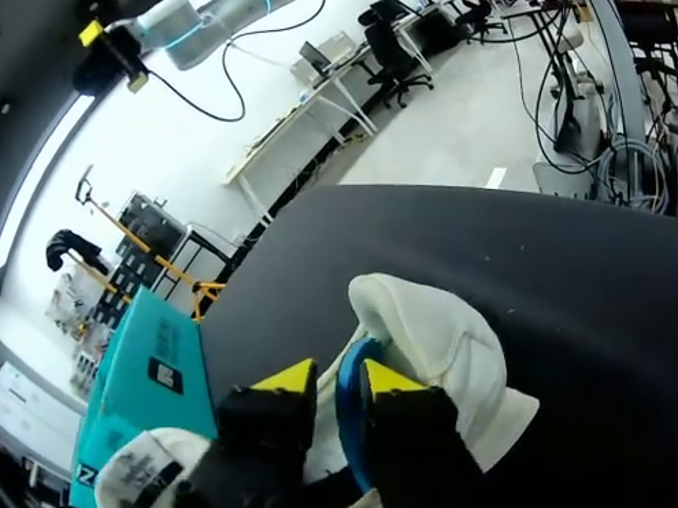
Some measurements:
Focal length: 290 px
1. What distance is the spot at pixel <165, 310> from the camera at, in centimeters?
51.1 centimeters
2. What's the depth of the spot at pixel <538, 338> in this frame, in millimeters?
146 millimeters
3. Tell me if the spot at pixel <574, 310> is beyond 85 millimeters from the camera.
yes
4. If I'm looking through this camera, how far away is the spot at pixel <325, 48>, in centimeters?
276.2 centimeters
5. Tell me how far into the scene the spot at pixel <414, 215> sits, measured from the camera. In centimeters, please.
31.5 centimeters
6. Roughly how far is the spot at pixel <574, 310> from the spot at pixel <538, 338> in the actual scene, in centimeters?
3.2 centimeters
